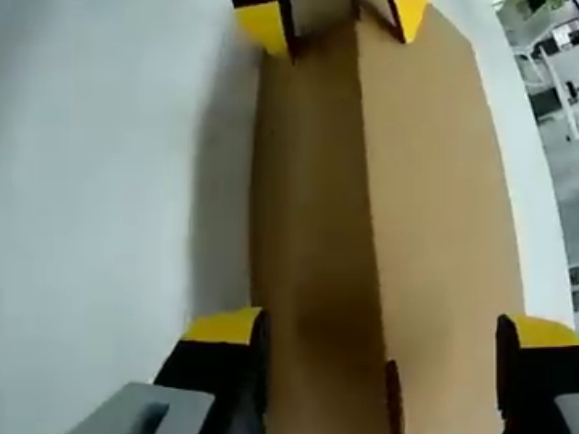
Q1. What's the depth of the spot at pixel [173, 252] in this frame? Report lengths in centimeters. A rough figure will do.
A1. 16 cm.

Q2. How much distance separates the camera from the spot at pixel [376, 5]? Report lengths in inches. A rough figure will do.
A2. 6 in.

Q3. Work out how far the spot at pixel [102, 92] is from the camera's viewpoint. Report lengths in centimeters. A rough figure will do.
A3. 15 cm.

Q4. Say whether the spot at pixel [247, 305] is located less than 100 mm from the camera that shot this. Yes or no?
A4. No.

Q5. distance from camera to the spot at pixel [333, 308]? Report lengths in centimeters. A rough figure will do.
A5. 12 cm.

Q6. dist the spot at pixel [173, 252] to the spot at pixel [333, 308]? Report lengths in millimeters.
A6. 87 mm.

